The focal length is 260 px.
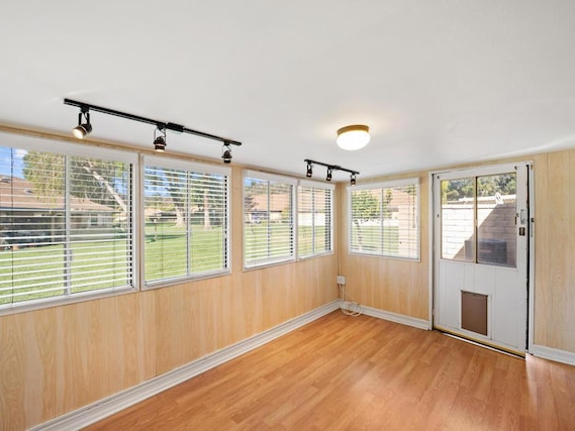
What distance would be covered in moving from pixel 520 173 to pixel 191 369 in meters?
4.18

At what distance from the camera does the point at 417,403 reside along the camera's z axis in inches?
89.7

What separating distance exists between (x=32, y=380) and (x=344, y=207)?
4.27 metres

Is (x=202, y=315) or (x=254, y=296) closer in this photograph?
(x=202, y=315)

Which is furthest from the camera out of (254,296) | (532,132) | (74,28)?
(254,296)

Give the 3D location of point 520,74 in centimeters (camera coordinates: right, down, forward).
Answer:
(111, -67, 128)

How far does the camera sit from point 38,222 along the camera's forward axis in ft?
6.10

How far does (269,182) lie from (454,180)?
245 centimetres

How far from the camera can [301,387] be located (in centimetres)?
247

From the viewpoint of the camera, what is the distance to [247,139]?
88.5 inches

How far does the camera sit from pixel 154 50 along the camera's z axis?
3.38 ft

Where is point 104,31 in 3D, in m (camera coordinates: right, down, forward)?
(-0.66, -0.66, 0.91)

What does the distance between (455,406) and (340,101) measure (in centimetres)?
263

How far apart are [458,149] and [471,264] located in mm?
1574

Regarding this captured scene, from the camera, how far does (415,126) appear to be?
77.8 inches

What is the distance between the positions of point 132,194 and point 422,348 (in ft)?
12.0

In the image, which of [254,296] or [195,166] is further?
[254,296]

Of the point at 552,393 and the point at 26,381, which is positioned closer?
the point at 26,381

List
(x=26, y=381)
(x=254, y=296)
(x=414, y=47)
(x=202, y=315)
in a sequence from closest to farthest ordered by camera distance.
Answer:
(x=414, y=47) → (x=26, y=381) → (x=202, y=315) → (x=254, y=296)

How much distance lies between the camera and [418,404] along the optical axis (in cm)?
226

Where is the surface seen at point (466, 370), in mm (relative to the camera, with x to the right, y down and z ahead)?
(1833, 1604, 2740)

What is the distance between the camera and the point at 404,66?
119 cm

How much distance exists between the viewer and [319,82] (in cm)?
130
